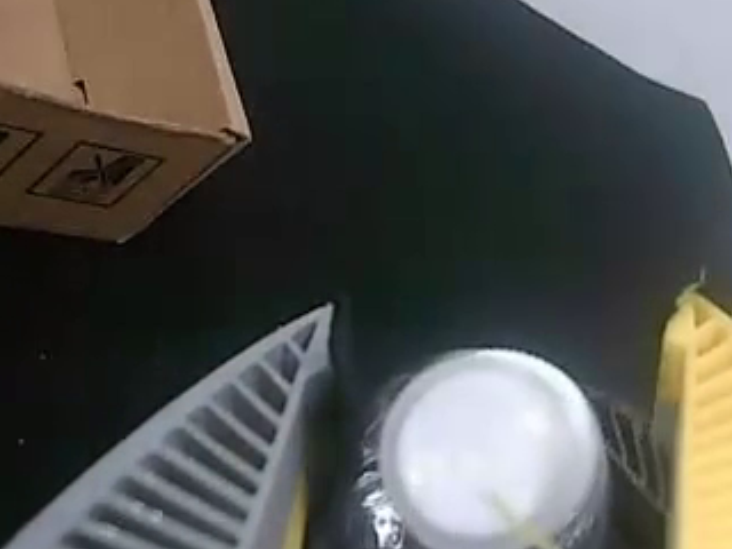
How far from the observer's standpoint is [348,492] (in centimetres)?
13.4

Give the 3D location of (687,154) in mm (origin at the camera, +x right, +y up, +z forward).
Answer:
(227, 84, 716)

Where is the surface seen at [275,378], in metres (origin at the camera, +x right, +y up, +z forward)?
(-0.010, -0.011, 0.117)

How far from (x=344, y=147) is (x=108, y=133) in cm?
18.8

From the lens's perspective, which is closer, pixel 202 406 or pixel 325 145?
pixel 202 406

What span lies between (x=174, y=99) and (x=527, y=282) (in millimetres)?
241

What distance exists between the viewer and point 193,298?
0.315m

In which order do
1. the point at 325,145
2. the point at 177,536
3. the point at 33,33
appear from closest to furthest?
the point at 177,536 → the point at 33,33 → the point at 325,145

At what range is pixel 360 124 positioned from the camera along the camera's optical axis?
17.32 inches

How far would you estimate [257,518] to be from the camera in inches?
3.80

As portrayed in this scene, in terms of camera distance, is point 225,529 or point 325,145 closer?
point 225,529

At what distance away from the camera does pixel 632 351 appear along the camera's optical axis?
510 mm

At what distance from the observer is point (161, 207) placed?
0.928 ft

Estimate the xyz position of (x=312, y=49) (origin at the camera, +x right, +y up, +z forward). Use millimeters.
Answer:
(-23, 97, 445)

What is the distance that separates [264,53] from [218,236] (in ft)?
0.360

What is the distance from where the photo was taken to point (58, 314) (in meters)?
0.278

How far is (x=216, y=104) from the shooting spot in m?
0.261

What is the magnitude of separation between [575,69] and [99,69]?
1.426 ft

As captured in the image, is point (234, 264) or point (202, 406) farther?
point (234, 264)

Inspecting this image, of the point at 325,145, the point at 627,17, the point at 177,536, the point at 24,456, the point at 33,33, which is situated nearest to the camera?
the point at 177,536

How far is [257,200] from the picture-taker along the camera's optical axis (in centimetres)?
36.3

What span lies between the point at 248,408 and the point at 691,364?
4.9 cm

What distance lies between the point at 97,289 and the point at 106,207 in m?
0.026
